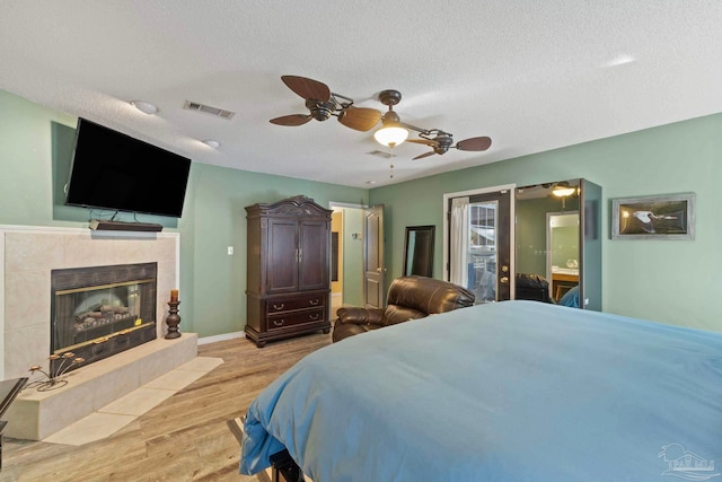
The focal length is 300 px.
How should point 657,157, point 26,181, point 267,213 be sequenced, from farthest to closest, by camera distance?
point 267,213
point 657,157
point 26,181

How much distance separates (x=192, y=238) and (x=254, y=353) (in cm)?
175

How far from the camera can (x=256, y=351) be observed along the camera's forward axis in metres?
3.82

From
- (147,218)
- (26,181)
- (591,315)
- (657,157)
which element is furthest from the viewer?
(147,218)

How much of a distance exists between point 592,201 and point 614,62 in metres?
1.54

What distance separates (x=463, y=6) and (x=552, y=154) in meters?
2.71

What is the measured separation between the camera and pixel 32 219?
2.38 m

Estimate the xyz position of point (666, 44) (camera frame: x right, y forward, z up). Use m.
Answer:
(1.66, 1.62, 1.07)

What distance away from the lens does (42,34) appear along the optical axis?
158cm

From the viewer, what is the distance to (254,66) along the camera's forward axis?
184cm

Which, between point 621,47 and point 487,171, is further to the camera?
point 487,171

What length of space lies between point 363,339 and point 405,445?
2.38 ft

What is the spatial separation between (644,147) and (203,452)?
450cm

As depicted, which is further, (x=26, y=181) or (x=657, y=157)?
(x=657, y=157)

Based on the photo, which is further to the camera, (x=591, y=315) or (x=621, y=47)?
(x=591, y=315)

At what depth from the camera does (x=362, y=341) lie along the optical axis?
59.1 inches

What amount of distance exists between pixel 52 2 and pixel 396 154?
2.93m

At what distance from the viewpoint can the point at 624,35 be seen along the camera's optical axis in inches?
60.9

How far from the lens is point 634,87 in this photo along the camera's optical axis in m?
2.06

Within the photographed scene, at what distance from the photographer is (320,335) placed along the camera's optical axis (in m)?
4.50

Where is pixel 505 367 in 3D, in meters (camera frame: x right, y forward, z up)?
(0.58, 1.18, -0.50)

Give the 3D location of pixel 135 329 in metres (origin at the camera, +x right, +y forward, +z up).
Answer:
(-2.40, 3.16, -0.94)

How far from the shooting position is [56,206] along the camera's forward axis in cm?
255
